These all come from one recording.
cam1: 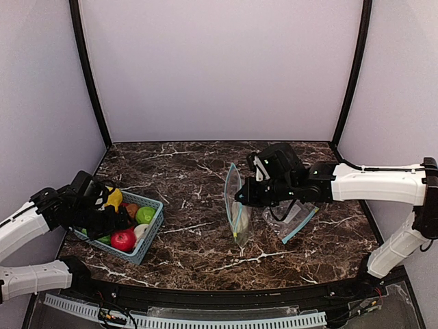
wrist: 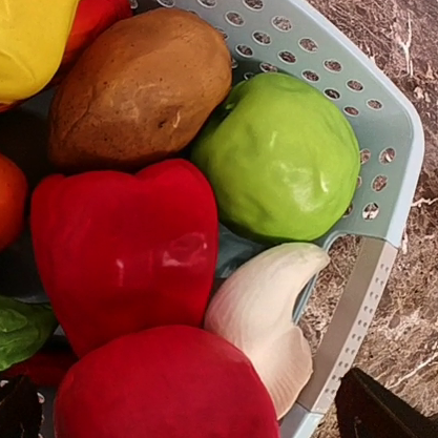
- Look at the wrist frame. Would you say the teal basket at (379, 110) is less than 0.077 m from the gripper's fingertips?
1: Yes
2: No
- 2
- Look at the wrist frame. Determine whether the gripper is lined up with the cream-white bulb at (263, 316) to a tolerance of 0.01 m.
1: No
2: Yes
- 1
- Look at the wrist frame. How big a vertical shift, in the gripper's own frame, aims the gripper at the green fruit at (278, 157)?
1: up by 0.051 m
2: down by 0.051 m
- 1
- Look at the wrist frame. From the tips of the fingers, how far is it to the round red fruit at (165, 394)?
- 0.007 m.
